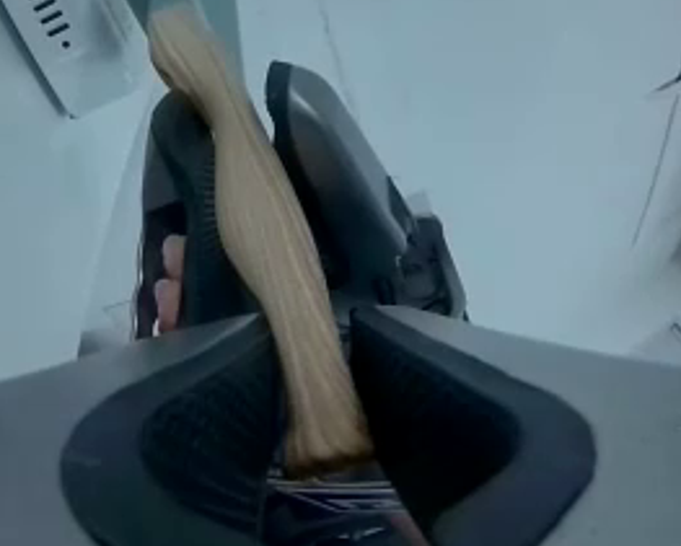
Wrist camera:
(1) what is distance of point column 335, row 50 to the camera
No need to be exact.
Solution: That's 24 inches.
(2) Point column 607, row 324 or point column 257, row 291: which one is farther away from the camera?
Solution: Farther: point column 607, row 324
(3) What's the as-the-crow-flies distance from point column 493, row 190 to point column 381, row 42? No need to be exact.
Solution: It comes to 21 inches.
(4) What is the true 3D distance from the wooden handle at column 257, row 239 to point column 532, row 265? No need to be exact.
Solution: Around 55 inches, point to point.
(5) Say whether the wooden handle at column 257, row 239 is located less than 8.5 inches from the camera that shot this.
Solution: Yes.
